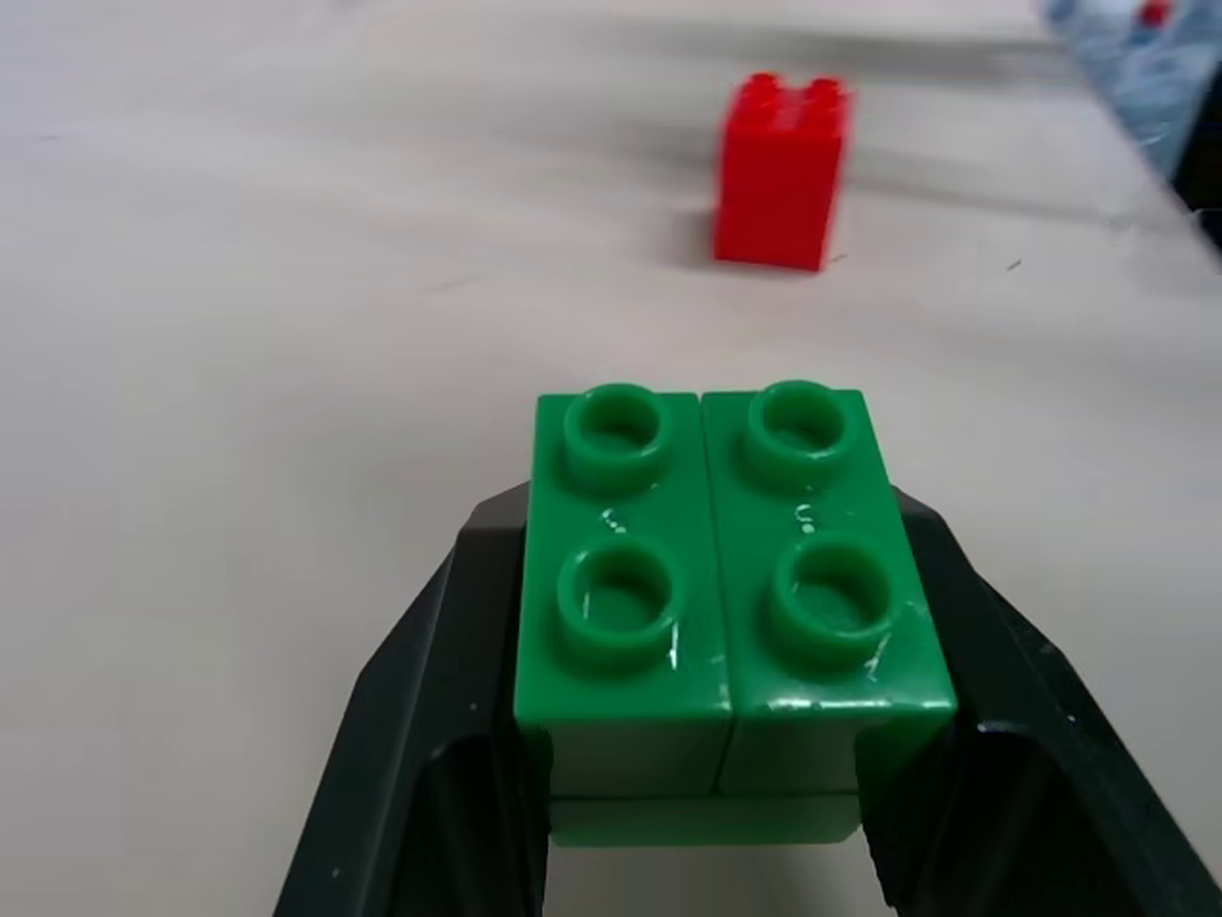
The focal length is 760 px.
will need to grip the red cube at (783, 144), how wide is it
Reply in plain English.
It's about 2.8 cm across.

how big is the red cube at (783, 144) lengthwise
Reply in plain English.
It comes to about 4.3 cm.

